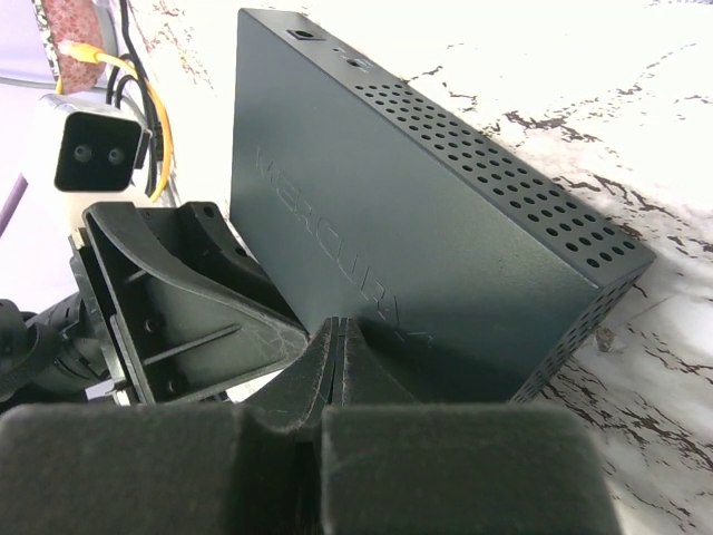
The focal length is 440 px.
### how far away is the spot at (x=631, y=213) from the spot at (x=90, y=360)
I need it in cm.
25.8

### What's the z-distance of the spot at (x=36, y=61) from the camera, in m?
0.505

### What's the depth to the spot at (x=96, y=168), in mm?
224

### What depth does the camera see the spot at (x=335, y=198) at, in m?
0.139

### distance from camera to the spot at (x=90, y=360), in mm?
237

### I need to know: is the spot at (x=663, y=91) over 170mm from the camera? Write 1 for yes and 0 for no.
0

